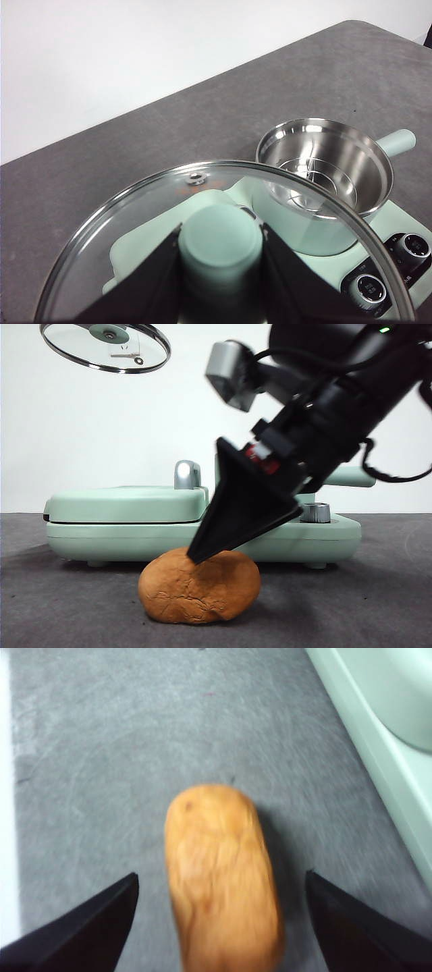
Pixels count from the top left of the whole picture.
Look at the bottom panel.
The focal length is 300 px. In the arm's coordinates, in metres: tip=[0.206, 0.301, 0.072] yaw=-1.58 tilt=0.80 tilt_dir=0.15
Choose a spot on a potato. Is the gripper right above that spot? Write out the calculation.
Potato: pixel (223, 878)
Where the gripper would land: (224, 882)
Offset right in the picture ≈ -0.001 m
Offset up in the picture ≈ 0.002 m
Picture right, in the arm's axes = (cos(yaw), sin(yaw)) = (cos(-1.58), sin(-1.58)) = (-0.009, -1.000)
Picture up, in the arm's axes = (-sin(yaw), cos(yaw)) = (1.000, -0.009)
Move = offset right * picture right + offset up * picture up = -0.001 * (-0.009, -1.000) + 0.002 * (1.000, -0.009) = (0.002, 0.001) m
Goal = tip + move = (0.206, 0.301) + (0.002, 0.001) = (0.208, 0.302) m
Distance to move = sqrt(0.002^2 + 0.001^2) = 0.002 m
Lined up (within 0.02 m)? 0.002 < 0.02, so yes
